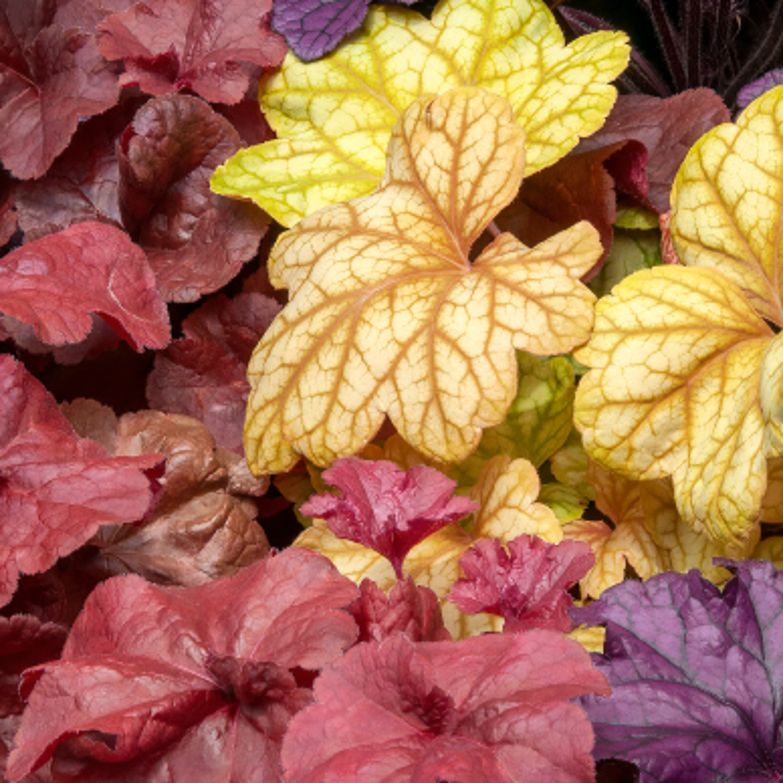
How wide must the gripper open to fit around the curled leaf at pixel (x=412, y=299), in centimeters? The estimated width of the curled leaf at pixel (x=412, y=299) is 7.2 centimeters.
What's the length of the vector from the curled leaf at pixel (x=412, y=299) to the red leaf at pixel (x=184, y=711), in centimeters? The 3D distance between the curled leaf at pixel (x=412, y=299) and the red leaf at pixel (x=184, y=711) comes to 13.9 centimeters.
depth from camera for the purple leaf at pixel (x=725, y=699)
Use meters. The purple leaf at pixel (x=725, y=699) sits 0.345 meters from the camera.
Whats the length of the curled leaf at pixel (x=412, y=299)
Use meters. The estimate for the length of the curled leaf at pixel (x=412, y=299) is 0.110 meters.
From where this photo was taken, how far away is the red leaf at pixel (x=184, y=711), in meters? Along the camera's viewing axis, the red leaf at pixel (x=184, y=711) is 0.347 meters out.
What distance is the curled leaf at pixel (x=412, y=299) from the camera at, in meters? Looking through the camera, the curled leaf at pixel (x=412, y=299) is about 0.421 meters away.
